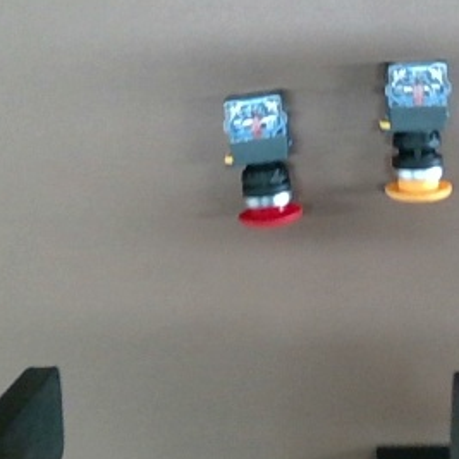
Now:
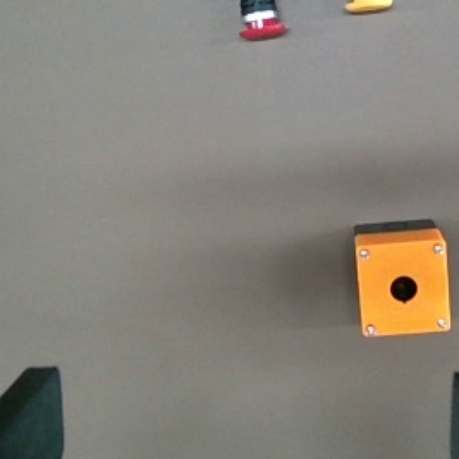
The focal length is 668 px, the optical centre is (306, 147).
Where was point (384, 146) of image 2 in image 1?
[424, 358]
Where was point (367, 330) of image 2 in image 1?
out of view
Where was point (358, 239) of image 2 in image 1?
out of view
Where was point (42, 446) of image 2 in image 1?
on the gripper
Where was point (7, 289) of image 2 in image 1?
out of view
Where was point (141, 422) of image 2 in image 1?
out of view
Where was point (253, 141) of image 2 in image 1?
[254, 342]
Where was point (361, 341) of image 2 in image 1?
out of view
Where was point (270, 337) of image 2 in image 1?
out of view
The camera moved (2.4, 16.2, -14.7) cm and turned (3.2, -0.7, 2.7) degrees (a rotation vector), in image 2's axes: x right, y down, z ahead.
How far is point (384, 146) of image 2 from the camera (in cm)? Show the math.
Same point in image 1: (424, 358)
Lens distortion: small
With the camera's turn undone = (424, 358) rotated by (-3.2, 0.7, -2.7) degrees = (446, 394)
Disparity in y = 394 - 146 = 248 px
Pixels from centre = 394 - 147 = 247 px
Depth = (focal length · move down - pixels from centre · move ahead) / disparity = (668 · 16.2 - 247 · (-14.7)) / 248 = (10821.6 - (-3630.9)) / 248 = 14452.5 / 248 = 58.3 cm
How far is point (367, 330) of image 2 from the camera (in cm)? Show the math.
Same point in image 1: out of view, so can't triangulate
Depth by eye ≈ 54.3 cm
